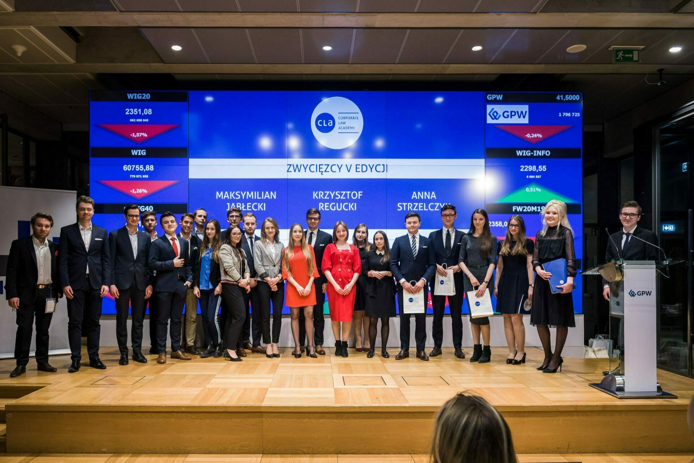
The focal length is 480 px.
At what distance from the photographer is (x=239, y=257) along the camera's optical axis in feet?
16.4

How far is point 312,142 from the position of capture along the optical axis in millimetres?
6125

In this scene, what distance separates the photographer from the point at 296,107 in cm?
613

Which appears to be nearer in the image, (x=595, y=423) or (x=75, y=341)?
(x=595, y=423)

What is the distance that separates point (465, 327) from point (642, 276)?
2.50 m

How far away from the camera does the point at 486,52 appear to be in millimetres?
5492

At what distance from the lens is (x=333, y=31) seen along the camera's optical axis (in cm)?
497

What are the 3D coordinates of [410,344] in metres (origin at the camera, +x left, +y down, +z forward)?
(-0.79, 1.41, 5.95)

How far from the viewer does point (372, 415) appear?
3326mm

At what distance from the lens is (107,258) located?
467 cm

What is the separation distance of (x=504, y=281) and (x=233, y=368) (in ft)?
9.18

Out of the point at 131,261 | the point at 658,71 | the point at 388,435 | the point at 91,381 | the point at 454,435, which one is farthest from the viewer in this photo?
the point at 658,71

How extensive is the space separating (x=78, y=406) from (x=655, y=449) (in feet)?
13.4

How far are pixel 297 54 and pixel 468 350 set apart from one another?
158 inches

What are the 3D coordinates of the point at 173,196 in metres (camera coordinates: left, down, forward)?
(2.17, -0.43, 5.99)

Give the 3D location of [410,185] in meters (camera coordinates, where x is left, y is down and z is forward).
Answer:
(-0.80, -0.59, 6.10)

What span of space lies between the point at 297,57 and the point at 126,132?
7.75 feet

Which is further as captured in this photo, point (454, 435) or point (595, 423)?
point (595, 423)

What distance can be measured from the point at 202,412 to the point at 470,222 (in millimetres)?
3919

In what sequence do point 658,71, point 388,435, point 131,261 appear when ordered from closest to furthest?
point 388,435 < point 131,261 < point 658,71

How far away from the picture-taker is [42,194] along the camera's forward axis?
228 inches

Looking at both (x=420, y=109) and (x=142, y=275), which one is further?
(x=420, y=109)

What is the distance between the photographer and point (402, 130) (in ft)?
20.2
